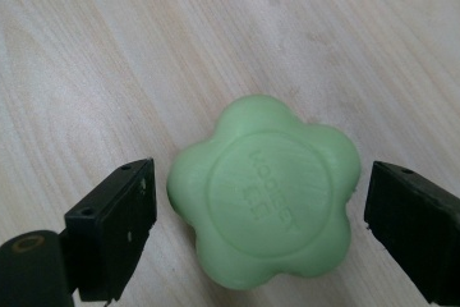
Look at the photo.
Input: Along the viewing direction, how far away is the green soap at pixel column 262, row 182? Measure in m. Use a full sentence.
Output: The green soap at pixel column 262, row 182 sits 0.085 metres from the camera.
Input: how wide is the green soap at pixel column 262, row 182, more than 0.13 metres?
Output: no
